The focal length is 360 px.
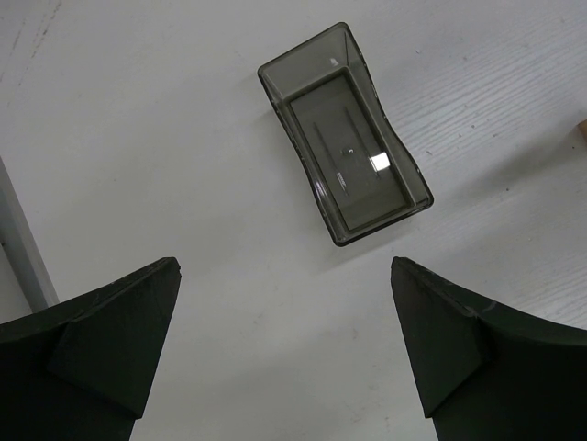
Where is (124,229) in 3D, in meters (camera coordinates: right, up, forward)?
(-0.184, -0.004, 0.383)

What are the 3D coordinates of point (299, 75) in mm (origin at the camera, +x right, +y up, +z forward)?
(3, 134, 321)

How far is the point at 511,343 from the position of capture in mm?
67

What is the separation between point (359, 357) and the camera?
1.080 feet

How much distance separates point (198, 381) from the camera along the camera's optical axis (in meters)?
0.360

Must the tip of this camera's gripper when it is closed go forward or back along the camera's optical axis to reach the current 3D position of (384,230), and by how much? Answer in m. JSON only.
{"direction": "forward", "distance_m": 0.179}

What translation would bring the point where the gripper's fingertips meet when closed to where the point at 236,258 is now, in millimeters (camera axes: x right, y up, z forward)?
(-54, -16, 207)

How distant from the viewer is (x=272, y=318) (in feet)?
1.138

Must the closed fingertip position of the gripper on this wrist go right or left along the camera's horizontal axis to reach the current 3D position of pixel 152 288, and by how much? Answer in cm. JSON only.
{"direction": "left", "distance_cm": 4.5}

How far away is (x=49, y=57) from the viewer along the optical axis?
1.342 feet

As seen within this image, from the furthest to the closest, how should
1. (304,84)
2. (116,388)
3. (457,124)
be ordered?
(304,84) > (457,124) > (116,388)

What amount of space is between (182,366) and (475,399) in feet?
1.116

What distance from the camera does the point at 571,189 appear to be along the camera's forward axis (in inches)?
11.73

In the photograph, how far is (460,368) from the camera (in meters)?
0.088

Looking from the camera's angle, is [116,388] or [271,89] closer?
[116,388]

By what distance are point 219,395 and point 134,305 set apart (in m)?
0.284

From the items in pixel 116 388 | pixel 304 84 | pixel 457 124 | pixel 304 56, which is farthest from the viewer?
pixel 304 84

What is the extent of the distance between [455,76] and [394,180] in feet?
0.350

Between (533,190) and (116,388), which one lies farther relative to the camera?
(533,190)

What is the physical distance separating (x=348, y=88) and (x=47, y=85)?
344 millimetres

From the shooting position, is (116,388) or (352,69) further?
(352,69)

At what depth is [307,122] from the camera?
1.133ft

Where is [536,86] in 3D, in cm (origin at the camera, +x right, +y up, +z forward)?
(20.7, 11.9, 30.6)

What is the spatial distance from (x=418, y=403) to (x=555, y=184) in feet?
0.733

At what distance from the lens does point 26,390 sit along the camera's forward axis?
0.222ft

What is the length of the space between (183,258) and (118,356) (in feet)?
0.896

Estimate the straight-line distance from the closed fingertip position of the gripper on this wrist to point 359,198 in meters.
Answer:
0.199
